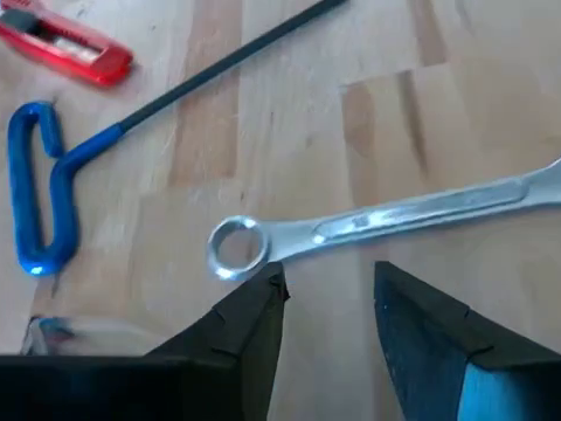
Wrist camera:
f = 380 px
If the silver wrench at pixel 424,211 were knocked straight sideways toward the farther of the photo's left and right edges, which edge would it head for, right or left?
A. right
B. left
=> B.
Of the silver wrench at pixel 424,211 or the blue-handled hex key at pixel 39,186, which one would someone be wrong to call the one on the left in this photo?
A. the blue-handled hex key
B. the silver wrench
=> B.
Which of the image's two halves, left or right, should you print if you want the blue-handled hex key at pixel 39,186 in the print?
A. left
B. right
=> A.
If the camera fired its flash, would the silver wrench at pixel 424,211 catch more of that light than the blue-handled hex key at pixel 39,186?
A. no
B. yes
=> B.
